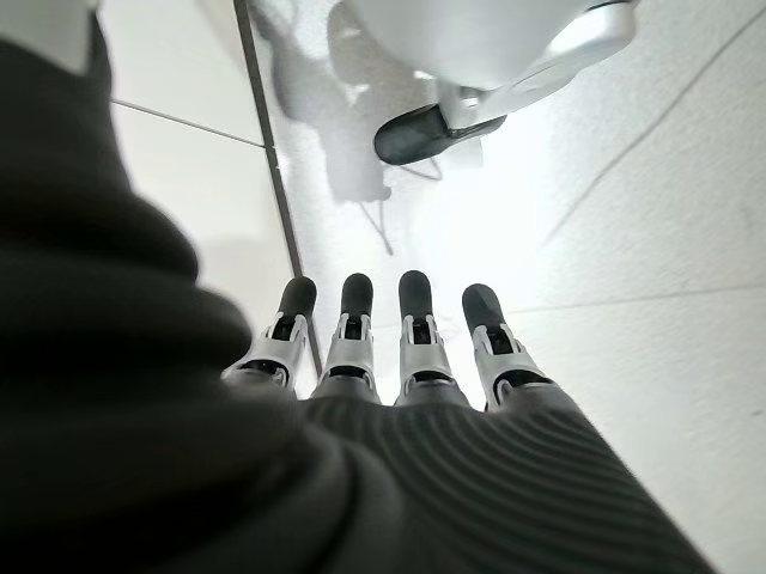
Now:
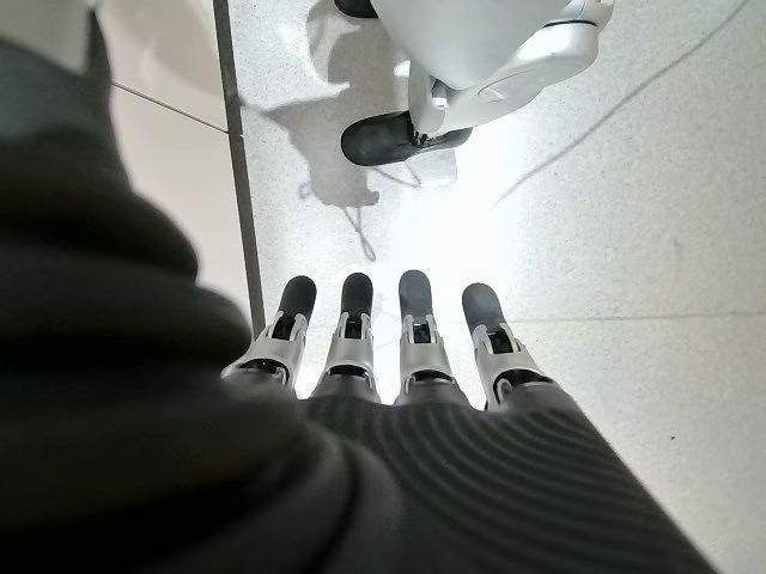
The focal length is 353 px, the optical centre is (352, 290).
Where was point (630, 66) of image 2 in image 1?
[674, 25]
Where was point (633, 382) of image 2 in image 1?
[708, 360]
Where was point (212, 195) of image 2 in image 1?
[255, 210]
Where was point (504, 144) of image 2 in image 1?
[545, 122]
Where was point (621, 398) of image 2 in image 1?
[696, 379]
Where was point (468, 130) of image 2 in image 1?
[503, 117]
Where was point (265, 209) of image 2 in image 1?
[303, 218]
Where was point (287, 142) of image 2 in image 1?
[318, 148]
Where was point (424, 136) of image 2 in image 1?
[458, 130]
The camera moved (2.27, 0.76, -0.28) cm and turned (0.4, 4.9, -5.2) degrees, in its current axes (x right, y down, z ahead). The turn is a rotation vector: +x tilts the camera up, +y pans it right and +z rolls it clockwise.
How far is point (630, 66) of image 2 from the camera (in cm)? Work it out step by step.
Same point in image 1: (674, 25)
Lens distortion: too large to triangulate
Depth ≈ 45.8 cm
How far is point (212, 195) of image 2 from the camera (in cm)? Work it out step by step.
Same point in image 1: (255, 210)
Lens distortion: small
Corrected for the turn = (255, 210) rotated by (-0.4, -4.9, 5.2) degrees = (230, 200)
Shift in x = 230 − 212 = 18 px
Pixels from centre = 230 − 352 = -122 px
Depth = (focal length × move right − pixels from centre × move ahead) / shift = (353 × 2.27 − (-122) × (-0.28)) / 18 = (801.31 − 34.16) / 18 = 767.15 / 18 = 42.6 cm
